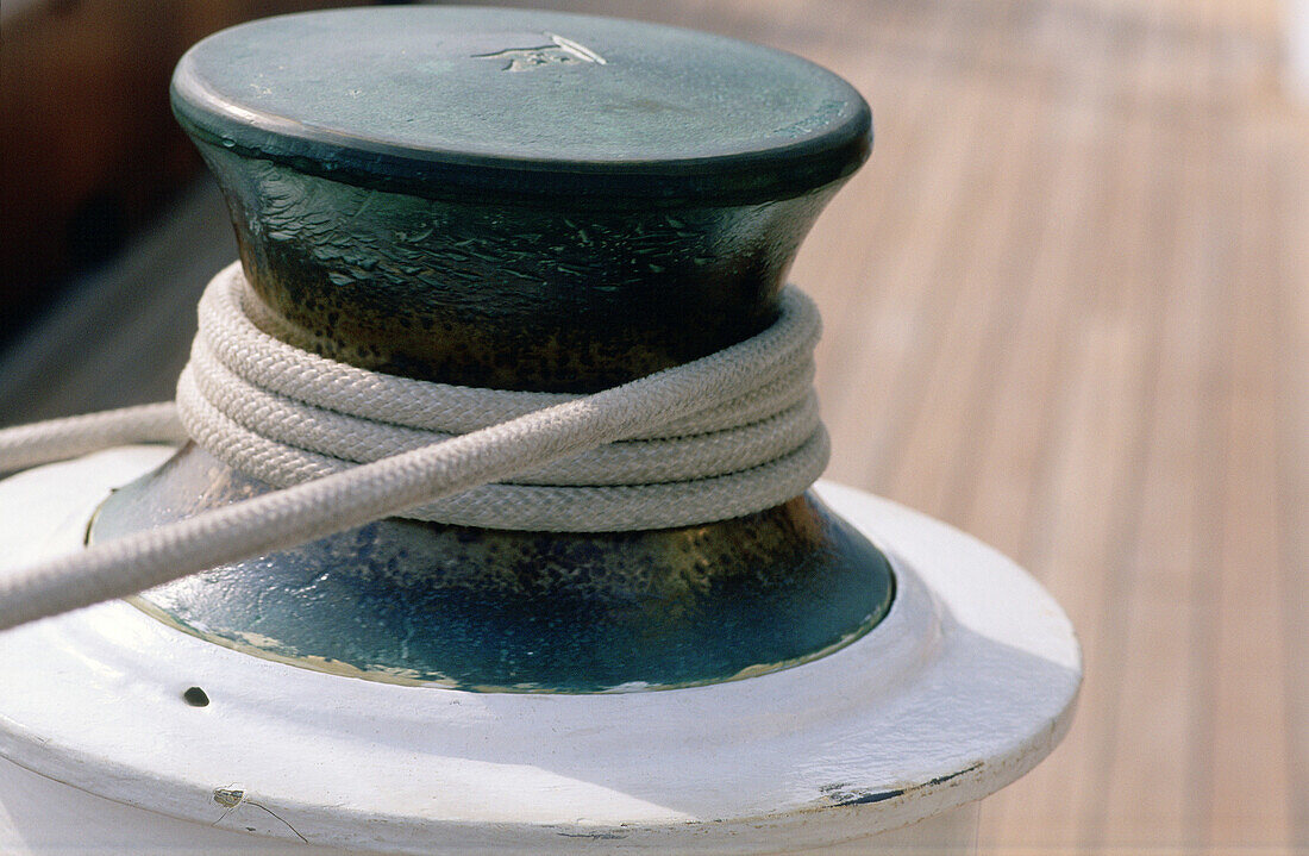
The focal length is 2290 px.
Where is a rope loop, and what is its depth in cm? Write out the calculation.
Location: (564, 495)
Opposite edges: (177, 400), (826, 453)
Size in pixels = sqrt((826 - 177)^2 + (453 - 400)^2) = 651 px
Real size: about 18.0 cm
Depth = focal length * real size / size in pixels = 2290 * 18.0 / 651 = 63.3 cm
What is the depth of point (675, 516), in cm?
63.2
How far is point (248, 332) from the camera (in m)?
0.65
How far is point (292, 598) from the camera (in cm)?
61.8
